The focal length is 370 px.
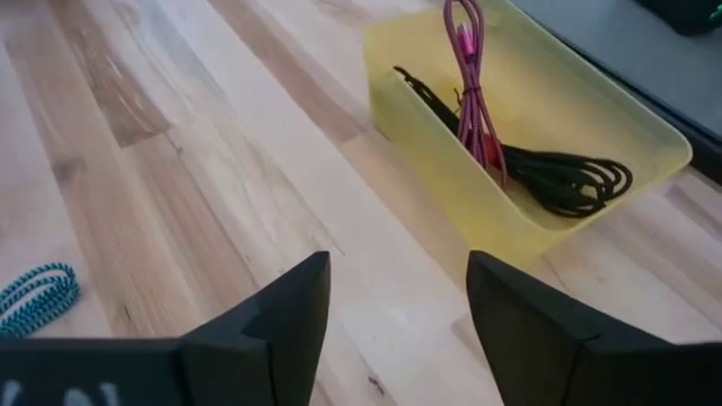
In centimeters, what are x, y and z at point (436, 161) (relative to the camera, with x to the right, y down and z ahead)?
(4.4, -2.8, 23.8)

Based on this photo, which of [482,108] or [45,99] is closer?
[482,108]

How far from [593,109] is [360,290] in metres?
0.206

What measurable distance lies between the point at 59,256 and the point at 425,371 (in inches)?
8.81

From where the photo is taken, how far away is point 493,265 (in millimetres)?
93

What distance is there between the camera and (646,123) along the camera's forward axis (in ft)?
0.764

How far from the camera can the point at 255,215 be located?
0.242 meters

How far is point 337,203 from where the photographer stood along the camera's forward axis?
9.88 inches

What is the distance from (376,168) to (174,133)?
154mm

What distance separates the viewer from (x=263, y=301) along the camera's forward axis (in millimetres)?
72

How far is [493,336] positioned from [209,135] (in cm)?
25.4

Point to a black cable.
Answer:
[564, 179]

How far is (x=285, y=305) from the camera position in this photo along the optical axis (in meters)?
0.071

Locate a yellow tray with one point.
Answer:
(452,179)

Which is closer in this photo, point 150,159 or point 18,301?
point 18,301

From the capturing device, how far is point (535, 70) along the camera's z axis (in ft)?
0.931

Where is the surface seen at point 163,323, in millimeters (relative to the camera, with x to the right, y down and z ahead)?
(-112, 64, 201)

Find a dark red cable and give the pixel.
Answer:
(472, 91)

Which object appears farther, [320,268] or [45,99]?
[45,99]

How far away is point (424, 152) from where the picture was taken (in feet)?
0.802
